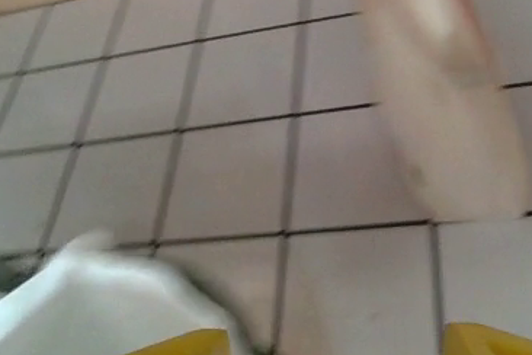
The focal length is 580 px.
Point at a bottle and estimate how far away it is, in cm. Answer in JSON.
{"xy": [439, 111], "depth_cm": 30.2}
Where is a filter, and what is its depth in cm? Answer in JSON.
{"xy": [76, 319], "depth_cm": 19.3}
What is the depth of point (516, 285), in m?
0.329
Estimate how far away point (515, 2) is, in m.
0.447
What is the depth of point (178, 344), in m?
0.083
